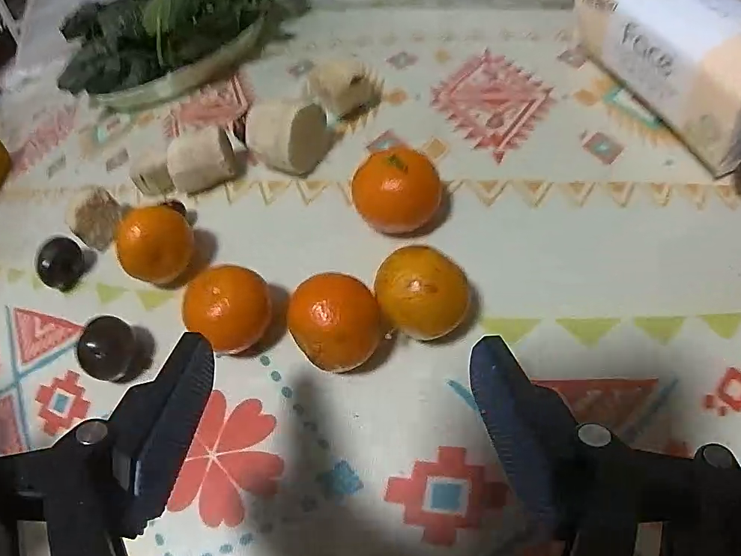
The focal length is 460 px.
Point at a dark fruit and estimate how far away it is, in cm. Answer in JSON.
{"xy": [61, 258], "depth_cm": 20.4}
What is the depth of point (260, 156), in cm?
22.5
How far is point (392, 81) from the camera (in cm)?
27.1
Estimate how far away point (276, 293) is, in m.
0.18
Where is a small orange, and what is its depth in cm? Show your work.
Location: (336, 326)
Endpoints: (307, 278), (363, 362)
Apparent size = √((363 − 307)² + (362 − 278)²) = 101 px
Real size ≈ 3.2 cm
Distance = focal length × real size ÷ apparent size = 460 × 3.2 ÷ 101 = 14.6 cm
